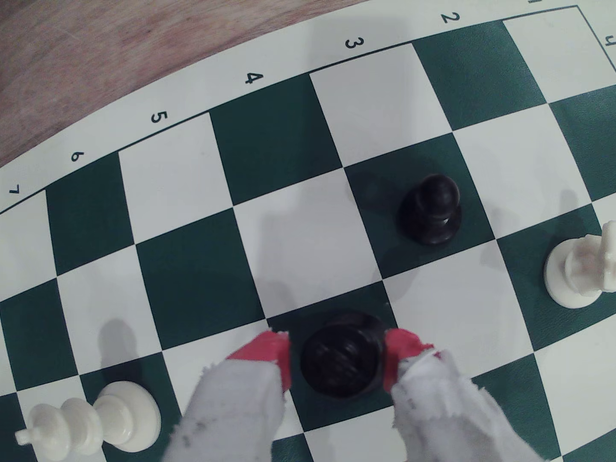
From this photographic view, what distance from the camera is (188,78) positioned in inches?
7.13

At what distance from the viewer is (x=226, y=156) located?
171 mm

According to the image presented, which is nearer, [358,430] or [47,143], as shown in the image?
[358,430]

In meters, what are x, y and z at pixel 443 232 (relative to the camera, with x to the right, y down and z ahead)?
(0.038, 0.000, 0.145)

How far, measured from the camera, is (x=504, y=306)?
0.485 ft

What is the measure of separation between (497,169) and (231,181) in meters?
0.085

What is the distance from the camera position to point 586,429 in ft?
0.441

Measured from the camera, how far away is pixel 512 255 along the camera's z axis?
150mm

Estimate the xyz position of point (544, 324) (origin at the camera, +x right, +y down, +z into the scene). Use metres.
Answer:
(0.071, 0.028, 0.144)

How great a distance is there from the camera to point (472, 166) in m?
0.158

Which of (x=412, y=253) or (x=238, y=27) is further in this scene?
(x=238, y=27)

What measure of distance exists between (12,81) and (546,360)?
24.9 cm

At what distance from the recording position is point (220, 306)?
16.1cm

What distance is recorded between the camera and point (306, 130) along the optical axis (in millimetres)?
169

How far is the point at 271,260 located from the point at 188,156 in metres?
0.047

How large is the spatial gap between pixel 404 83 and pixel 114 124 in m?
0.106

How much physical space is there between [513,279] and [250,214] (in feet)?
0.275

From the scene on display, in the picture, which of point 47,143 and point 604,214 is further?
point 47,143

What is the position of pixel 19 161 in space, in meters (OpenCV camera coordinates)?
(-0.122, -0.030, 0.188)

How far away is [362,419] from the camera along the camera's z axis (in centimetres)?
14.7
